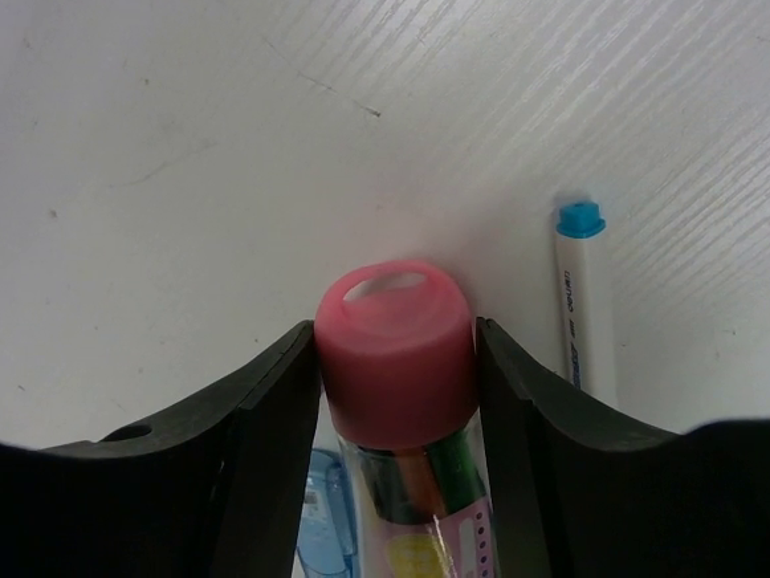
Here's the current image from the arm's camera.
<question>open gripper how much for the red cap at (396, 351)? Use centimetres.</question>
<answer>3.9 cm</answer>
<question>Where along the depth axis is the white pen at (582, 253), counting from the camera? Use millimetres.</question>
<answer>140 mm</answer>
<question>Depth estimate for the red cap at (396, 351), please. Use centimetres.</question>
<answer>12.7 cm</answer>
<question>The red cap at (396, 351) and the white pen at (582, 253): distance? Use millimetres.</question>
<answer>56 mm</answer>
